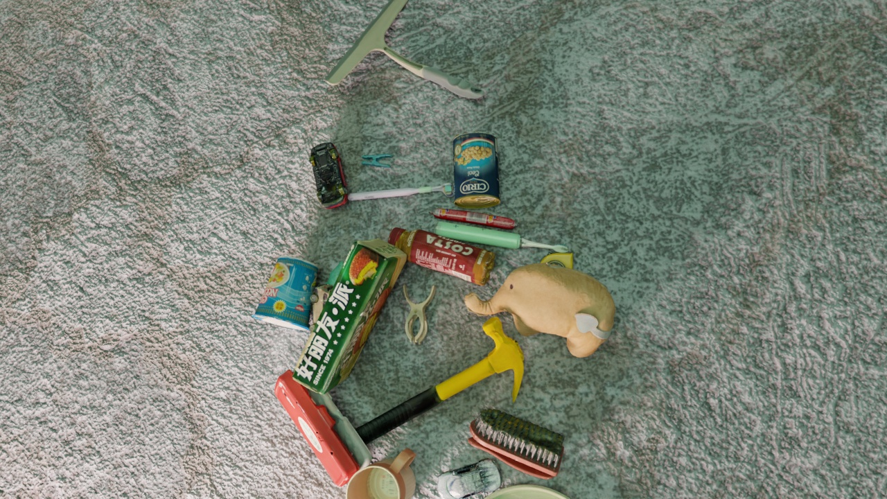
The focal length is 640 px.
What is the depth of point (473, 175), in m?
1.007
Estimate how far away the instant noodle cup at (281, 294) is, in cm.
107.2
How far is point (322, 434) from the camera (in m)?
0.997
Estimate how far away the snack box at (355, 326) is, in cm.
100.1
